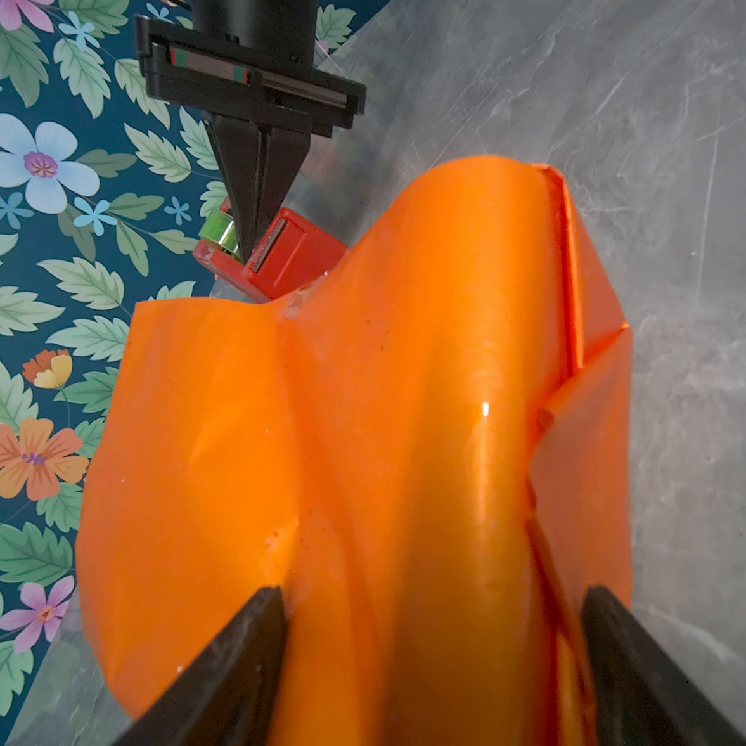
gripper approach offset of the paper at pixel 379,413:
0.014 m.
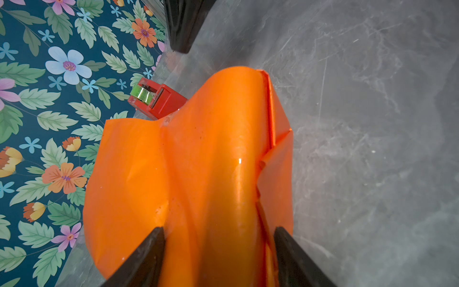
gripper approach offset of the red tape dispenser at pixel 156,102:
0.173 m.
